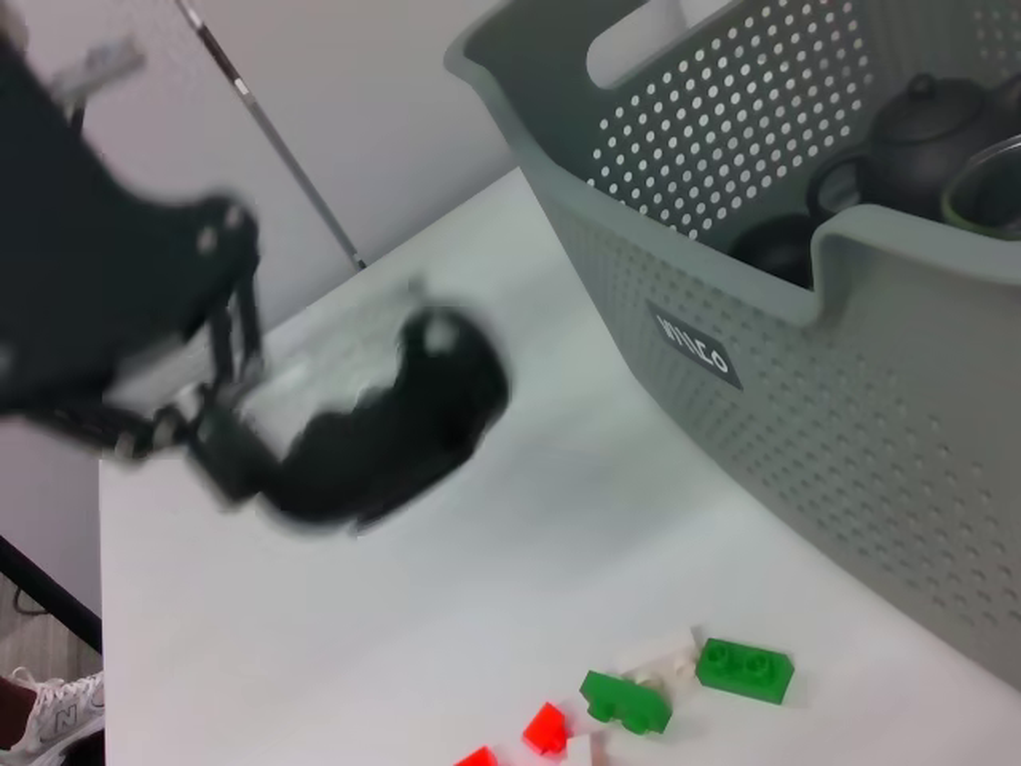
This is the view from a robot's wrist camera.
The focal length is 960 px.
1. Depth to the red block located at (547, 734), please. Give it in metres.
about 0.364 m
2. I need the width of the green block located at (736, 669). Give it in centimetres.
about 1.7 cm
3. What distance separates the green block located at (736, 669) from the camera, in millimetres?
about 352 mm
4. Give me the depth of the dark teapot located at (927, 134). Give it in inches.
about 18.5 in
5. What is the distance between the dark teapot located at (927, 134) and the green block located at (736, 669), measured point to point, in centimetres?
about 27.8 cm
